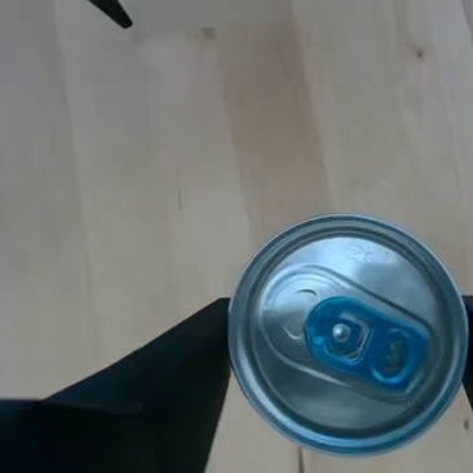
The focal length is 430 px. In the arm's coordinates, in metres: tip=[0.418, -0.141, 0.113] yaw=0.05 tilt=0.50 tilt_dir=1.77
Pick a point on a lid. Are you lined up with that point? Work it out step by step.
Lid: pixel (348, 344)
Spot straight below the gripper: (333, 315)
Error right in the image ≈ 0.004 m
Error up in the image ≈ -0.005 m
Image right, in the arm's axes = (cos(yaw), sin(yaw)) = (cos(0.05), sin(0.05)) = (0.999, 0.050)
Image up, in the arm's axes = (-sin(yaw), cos(yaw)) = (-0.050, 0.999)
Move = error right × image right + error up × image up = 0.004 × (0.999, 0.050) + (-0.005) × (-0.050, 0.999) = (0.004, -0.005) m
Target = tip + move = (0.418, -0.141) + (0.004, -0.005) = (0.422, -0.146) m
Length of the move = √(0.004² + (-0.005)²) = 0.006 m
Lined up (within 0.02 m)? 0.006 < 0.02, so yes
